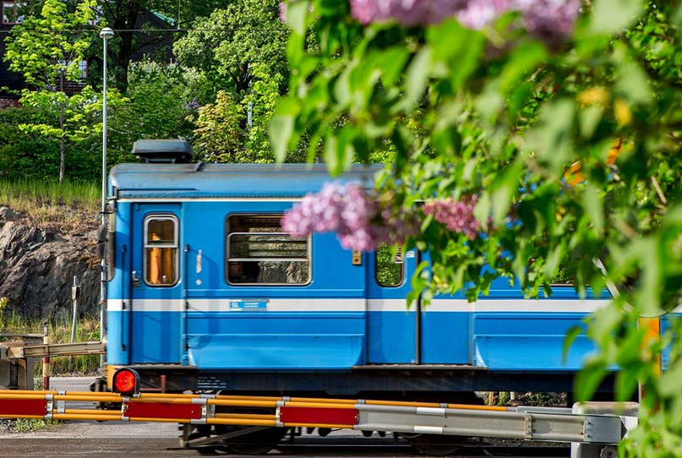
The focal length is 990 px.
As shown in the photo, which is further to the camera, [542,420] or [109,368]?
[109,368]

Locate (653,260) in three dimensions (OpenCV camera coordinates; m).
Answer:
(0.71, 0.07, 2.27)

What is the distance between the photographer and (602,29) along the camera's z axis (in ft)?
7.16

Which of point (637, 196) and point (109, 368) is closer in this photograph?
point (637, 196)

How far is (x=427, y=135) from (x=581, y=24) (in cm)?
191

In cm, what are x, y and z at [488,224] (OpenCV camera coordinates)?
(62, -2, 419)

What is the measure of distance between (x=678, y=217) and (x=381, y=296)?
8.89 metres

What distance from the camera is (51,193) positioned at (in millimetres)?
31578

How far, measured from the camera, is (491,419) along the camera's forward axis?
9.73 m

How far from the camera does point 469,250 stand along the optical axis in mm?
4480

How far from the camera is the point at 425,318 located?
1115 centimetres

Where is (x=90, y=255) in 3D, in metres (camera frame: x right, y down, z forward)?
(-6.87, 0.73, 27.16)

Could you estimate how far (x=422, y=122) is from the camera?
359 centimetres

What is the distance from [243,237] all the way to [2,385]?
3.52 meters

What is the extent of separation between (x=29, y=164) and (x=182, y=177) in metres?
26.8

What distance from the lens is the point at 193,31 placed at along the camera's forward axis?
131ft

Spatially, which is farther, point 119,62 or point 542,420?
point 119,62

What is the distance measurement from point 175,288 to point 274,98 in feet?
59.5

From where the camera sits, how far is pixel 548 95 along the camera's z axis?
16.9ft

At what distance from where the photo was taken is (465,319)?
440 inches

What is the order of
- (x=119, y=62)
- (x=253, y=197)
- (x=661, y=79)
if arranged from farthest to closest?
(x=119, y=62) > (x=253, y=197) > (x=661, y=79)

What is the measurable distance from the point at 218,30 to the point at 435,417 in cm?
3087

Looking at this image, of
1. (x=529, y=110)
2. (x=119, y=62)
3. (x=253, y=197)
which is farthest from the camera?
(x=119, y=62)
